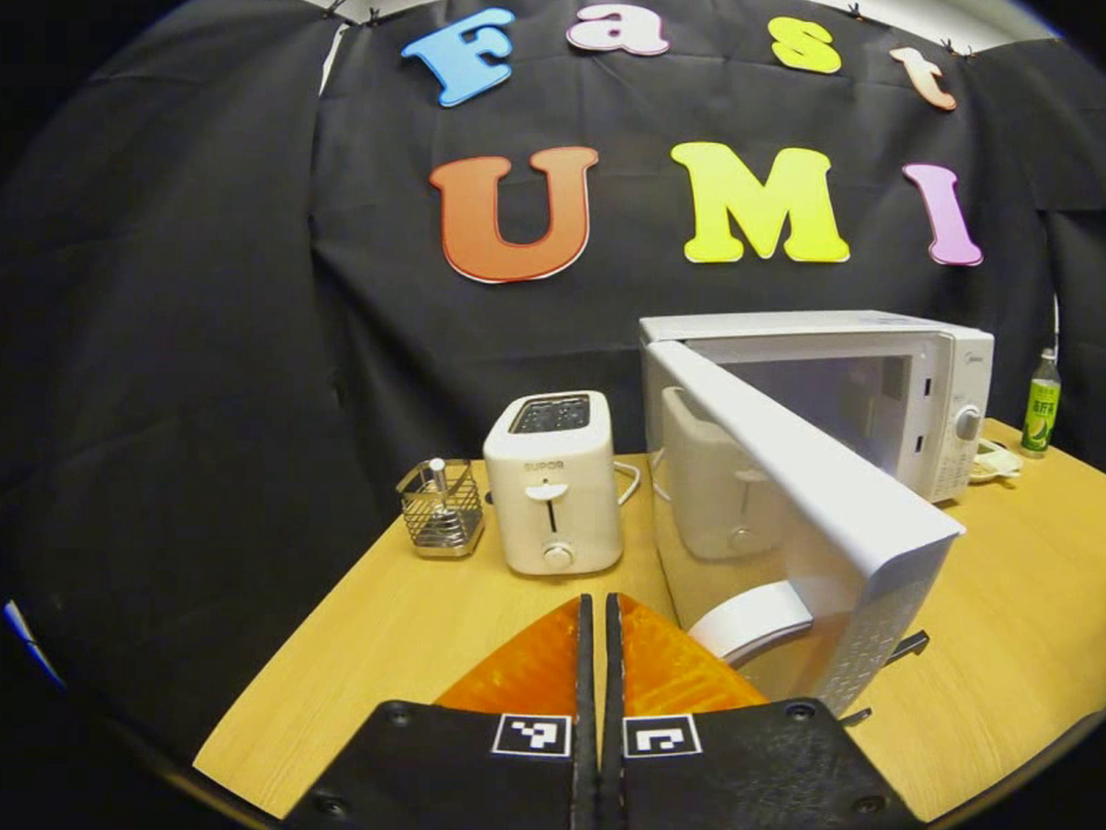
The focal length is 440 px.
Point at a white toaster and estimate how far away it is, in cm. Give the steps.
Location: (546, 448)
Endpoints: (490, 491), (614, 478)
Span in pixels = sqrt((614 - 490)**2 + (491 - 478)**2) = 125 px
Actual span ~ 11.0 cm
Depth = focal length * actual span / span in pixels = 440 * 11.0 / 125 = 38.7 cm
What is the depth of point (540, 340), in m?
0.71
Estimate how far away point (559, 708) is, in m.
0.07
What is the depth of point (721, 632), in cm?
11.1
